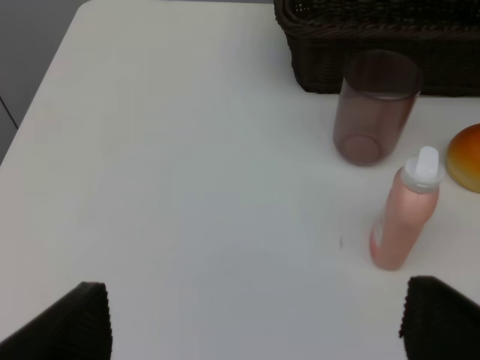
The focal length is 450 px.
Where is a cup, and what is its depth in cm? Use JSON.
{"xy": [382, 80], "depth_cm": 40.0}
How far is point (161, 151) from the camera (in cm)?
48.5
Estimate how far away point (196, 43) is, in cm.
58.8
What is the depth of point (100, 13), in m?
0.632
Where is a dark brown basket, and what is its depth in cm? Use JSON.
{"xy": [433, 31], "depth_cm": 44.1}
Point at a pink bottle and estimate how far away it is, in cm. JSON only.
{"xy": [412, 199], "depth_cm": 33.0}
